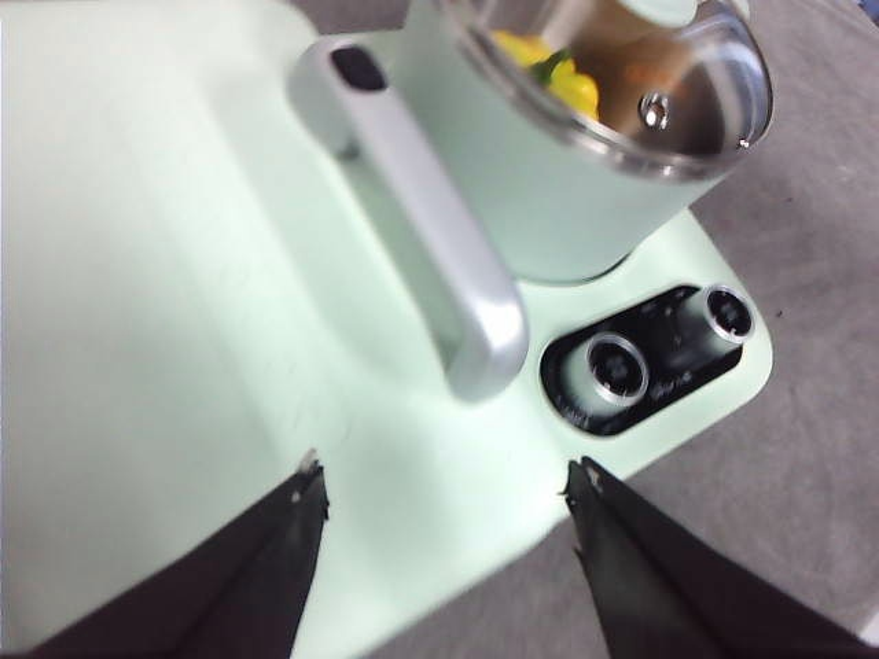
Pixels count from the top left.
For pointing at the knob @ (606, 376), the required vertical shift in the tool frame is down.
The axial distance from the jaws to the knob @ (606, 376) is 13 cm.
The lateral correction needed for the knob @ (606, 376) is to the right.
